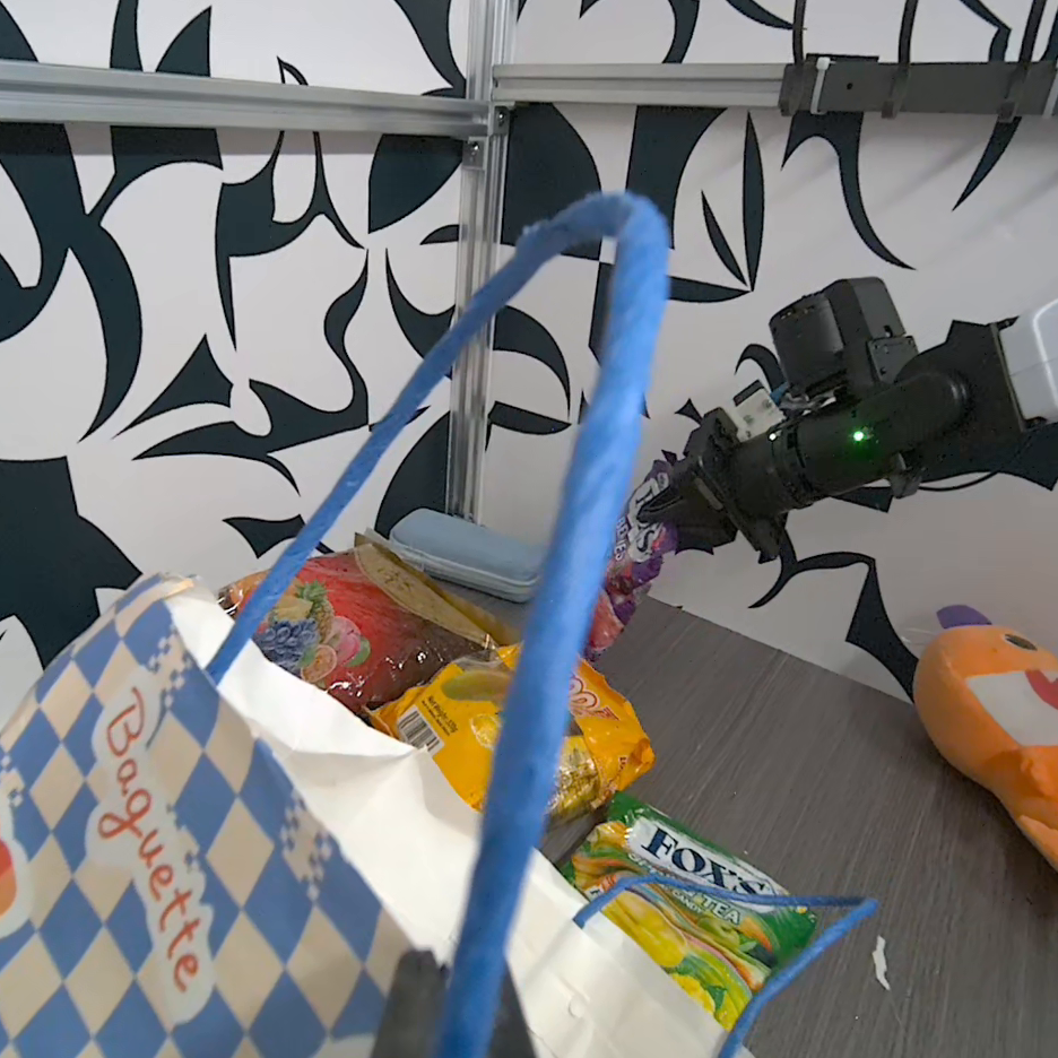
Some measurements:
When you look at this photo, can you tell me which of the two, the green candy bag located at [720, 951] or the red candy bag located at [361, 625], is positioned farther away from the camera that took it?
The red candy bag.
